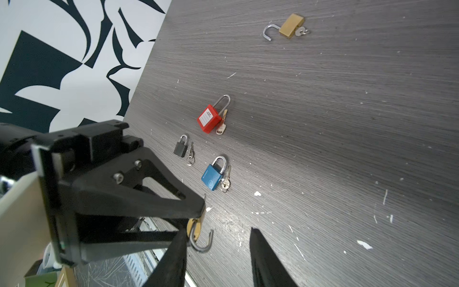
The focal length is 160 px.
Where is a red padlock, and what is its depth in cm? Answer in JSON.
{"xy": [209, 118], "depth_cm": 34.1}
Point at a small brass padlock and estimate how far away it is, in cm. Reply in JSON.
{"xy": [290, 28], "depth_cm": 29.3}
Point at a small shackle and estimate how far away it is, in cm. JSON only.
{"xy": [223, 96], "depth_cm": 35.5}
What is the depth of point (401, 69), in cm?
20.3
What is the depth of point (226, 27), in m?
0.406
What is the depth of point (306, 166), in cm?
23.7
